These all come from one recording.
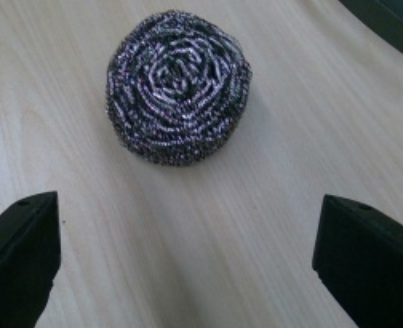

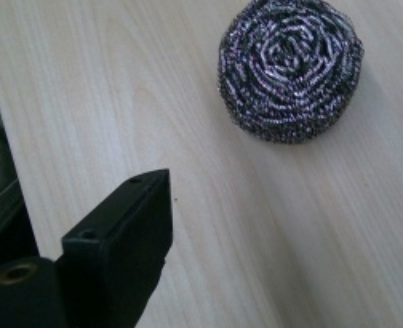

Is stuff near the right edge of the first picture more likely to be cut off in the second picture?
yes

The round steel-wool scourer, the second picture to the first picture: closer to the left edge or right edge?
left edge

